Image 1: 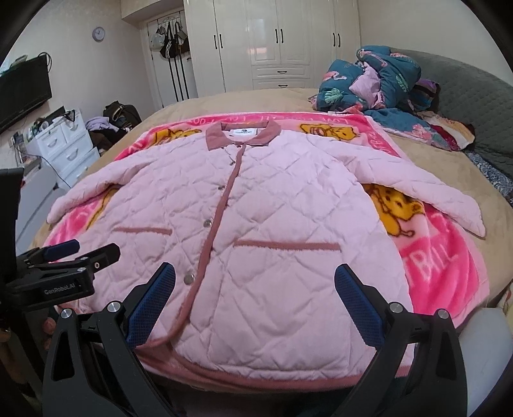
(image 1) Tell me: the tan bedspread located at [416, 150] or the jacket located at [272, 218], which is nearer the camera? jacket
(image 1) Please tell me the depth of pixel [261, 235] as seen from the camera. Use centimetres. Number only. 27.2
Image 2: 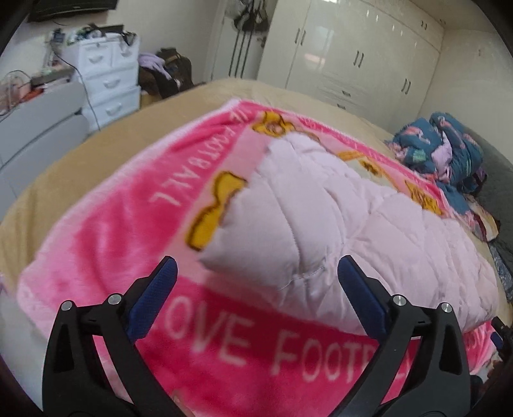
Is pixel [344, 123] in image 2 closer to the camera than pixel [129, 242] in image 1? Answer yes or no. No.
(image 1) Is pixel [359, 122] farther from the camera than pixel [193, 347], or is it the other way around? pixel [359, 122]
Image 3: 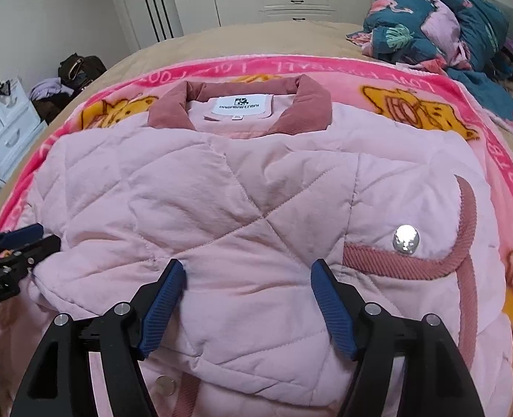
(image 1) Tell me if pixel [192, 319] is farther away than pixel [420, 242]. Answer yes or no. No.
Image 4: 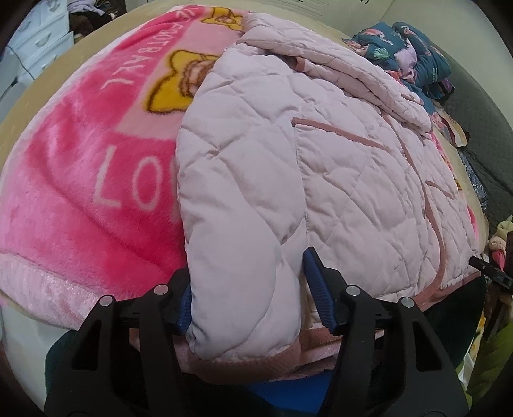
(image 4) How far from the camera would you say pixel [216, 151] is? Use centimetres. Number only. 11.7
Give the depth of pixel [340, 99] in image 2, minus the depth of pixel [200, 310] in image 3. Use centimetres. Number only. 210.2
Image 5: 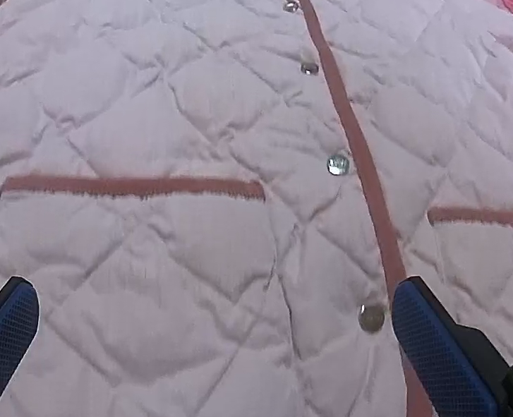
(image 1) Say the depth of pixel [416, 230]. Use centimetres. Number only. 25.0
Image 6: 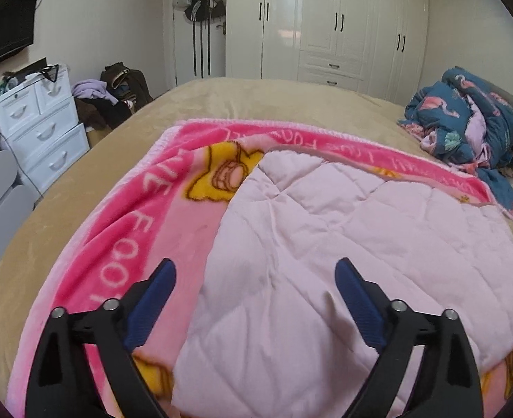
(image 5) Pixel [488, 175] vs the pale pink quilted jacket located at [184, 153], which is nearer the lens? pale pink quilted jacket located at [184, 153]
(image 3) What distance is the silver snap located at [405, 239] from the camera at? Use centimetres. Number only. 9.0
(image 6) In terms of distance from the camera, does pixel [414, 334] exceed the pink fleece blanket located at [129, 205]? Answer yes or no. No.
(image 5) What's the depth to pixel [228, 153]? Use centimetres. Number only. 24.9
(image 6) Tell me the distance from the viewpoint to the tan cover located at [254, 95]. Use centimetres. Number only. 86.7
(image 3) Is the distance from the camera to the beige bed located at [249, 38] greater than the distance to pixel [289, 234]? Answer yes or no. Yes.
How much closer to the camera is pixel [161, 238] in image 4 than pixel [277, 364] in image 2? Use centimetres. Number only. 3.0
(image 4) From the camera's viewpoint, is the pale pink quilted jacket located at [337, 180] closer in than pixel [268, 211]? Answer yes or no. No.
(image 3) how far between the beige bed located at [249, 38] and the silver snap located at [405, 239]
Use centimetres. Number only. 94.8
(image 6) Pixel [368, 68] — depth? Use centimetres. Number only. 176.4
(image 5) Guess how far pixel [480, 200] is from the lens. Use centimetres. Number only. 26.8
